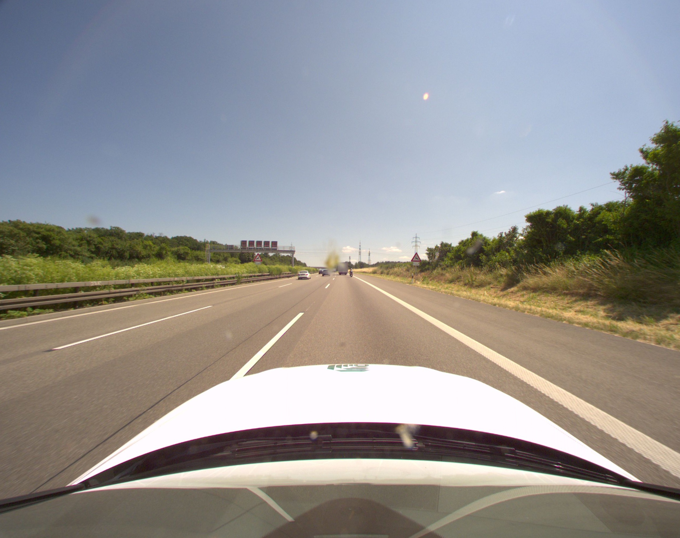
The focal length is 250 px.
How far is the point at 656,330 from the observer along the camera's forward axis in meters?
5.68

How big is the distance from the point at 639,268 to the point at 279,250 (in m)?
59.9

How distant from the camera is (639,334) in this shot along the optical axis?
17.9ft

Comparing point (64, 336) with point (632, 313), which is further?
point (632, 313)

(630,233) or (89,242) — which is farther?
(89,242)

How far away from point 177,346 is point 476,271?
68.2 feet

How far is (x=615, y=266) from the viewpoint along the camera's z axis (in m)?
9.90

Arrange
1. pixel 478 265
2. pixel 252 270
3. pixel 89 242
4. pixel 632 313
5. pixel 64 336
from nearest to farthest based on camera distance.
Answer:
1. pixel 64 336
2. pixel 632 313
3. pixel 478 265
4. pixel 252 270
5. pixel 89 242

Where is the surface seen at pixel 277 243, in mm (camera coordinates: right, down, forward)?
(-16858, -5978, 63512)

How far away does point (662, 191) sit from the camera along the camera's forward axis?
9.67 meters

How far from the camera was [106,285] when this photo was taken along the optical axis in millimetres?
11738

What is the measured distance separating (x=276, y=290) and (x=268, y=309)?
951 cm

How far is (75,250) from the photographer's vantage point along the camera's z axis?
34.9 meters

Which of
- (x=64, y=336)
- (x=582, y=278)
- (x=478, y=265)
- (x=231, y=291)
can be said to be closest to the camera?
(x=64, y=336)

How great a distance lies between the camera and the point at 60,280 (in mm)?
9822

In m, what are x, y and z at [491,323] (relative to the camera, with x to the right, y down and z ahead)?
(3.93, 1.48, 6.81)

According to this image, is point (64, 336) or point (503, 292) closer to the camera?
point (64, 336)

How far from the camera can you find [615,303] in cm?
850

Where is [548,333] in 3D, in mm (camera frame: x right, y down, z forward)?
(4631, 1470, 5782)

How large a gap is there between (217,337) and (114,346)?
1.95m

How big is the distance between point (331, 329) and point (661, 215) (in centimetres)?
1279

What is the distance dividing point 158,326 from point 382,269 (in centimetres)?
5584

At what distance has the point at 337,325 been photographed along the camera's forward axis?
22.2ft
